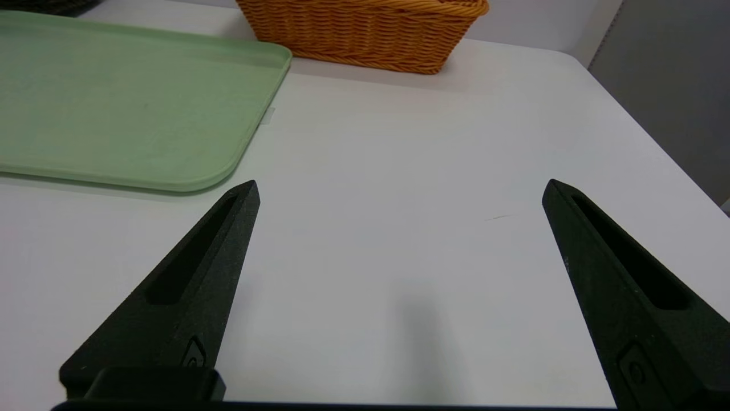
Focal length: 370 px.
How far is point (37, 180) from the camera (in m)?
0.252
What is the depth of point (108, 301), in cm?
19.3
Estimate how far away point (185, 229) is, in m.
0.234
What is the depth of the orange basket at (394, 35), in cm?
42.7
